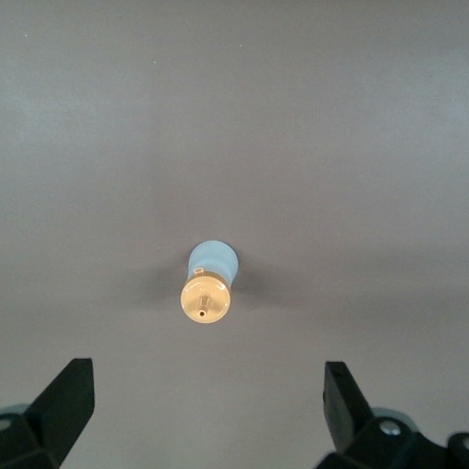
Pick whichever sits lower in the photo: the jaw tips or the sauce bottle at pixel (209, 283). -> the jaw tips
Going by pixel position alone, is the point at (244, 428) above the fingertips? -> no
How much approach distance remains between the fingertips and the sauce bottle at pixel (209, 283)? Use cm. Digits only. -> 25.0
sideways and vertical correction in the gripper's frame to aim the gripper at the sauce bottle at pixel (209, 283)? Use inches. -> 0.7 left, 1.2 down
